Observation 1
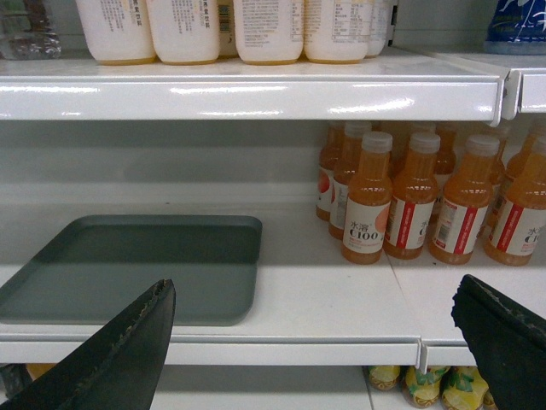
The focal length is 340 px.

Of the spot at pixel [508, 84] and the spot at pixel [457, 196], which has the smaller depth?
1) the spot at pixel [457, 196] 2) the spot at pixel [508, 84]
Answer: 2
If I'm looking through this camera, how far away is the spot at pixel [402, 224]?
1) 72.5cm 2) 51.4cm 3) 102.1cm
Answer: 2
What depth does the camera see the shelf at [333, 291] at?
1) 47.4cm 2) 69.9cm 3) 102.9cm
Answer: 1
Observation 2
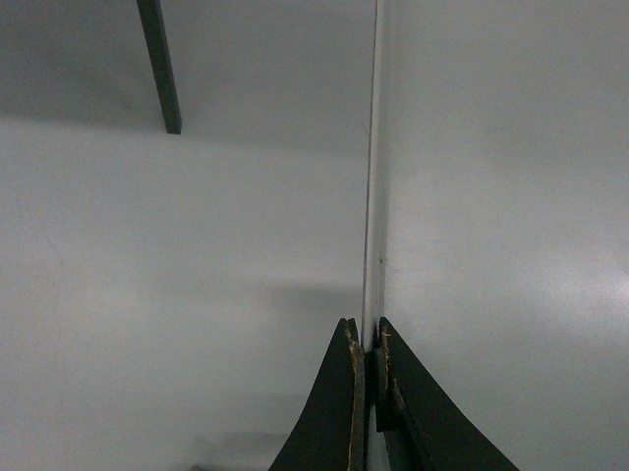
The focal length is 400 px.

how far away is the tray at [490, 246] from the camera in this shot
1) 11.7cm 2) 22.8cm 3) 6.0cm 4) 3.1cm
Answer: 1
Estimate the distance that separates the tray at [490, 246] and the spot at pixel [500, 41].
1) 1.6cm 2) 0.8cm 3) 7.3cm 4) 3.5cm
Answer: 3
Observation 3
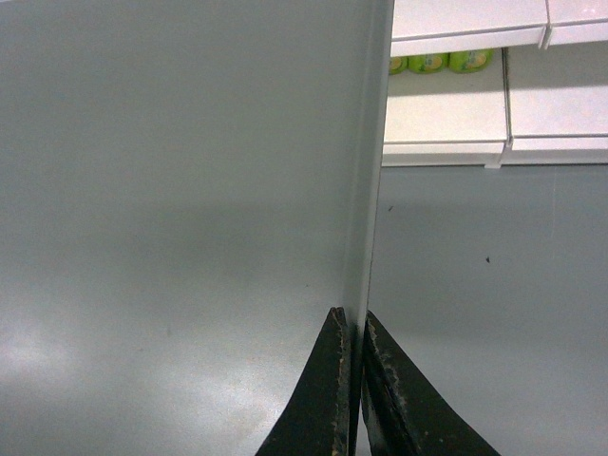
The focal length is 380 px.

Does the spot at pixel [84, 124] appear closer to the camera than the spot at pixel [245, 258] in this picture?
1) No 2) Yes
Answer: 1
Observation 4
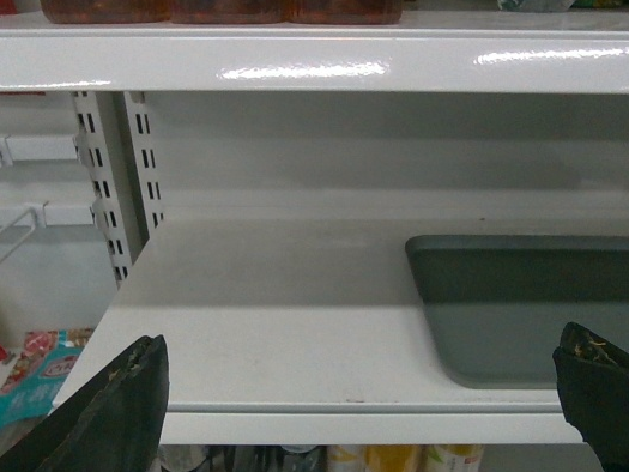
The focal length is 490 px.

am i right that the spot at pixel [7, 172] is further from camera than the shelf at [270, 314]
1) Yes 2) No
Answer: 1
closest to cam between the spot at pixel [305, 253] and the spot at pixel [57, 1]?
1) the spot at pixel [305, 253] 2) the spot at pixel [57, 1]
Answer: 2
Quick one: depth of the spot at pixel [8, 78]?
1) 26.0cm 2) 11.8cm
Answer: 1
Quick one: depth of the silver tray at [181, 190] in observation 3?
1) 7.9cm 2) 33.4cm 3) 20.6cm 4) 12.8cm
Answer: 4
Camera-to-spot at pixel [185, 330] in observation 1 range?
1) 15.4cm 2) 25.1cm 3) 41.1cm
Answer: 3
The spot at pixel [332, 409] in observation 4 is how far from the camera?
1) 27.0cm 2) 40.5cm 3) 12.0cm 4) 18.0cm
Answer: 2
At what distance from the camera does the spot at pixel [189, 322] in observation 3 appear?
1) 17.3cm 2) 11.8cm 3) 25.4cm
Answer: 2
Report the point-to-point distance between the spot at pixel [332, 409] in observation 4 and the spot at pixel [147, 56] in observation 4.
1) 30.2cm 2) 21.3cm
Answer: 1
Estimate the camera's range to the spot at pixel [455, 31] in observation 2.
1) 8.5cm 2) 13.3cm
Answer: 2
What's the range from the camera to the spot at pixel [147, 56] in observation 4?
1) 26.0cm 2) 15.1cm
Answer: 1
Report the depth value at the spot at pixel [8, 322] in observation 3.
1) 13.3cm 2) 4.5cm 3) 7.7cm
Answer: 1
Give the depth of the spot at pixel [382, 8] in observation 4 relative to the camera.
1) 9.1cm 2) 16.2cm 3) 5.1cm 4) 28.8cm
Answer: 4
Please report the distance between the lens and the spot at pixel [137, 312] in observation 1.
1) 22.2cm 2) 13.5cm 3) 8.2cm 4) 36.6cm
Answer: 3
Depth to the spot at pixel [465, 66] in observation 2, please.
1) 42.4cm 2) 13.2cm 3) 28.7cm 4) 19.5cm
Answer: 2
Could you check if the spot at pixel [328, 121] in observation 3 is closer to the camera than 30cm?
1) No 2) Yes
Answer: 2
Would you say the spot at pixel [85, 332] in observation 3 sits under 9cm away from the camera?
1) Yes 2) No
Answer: 2
